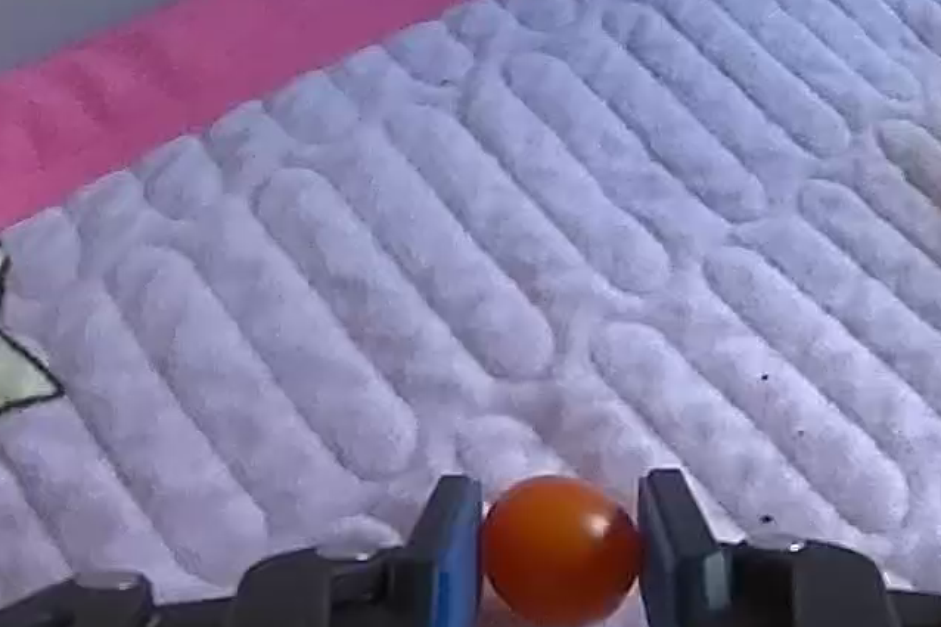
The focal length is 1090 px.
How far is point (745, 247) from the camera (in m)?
0.215
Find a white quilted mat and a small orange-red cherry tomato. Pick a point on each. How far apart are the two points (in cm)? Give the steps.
White quilted mat: at (558, 164), depth ≈ 21.9 cm
Small orange-red cherry tomato: at (561, 555), depth ≈ 13.4 cm
Difference in the image plane ≈ 5.4 cm
Depth difference = 21.9 − 13.4 = 8.5 cm
Distance = √(difference in the image plane² + depth difference²) = √(5.4² + 8.5²) = 10.1 cm
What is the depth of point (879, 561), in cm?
17.6
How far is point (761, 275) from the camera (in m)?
0.211
